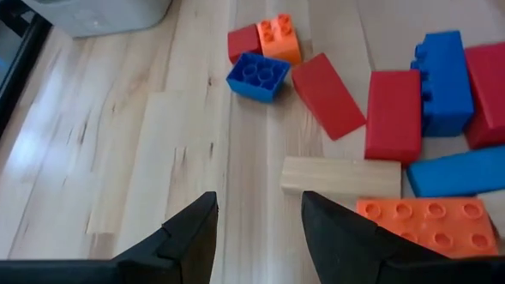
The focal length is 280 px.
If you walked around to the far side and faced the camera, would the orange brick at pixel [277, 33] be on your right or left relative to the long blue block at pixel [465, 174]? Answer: right
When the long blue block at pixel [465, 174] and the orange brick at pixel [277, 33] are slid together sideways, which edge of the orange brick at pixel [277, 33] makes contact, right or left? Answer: right
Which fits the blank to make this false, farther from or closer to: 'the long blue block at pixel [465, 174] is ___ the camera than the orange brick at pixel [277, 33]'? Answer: farther from
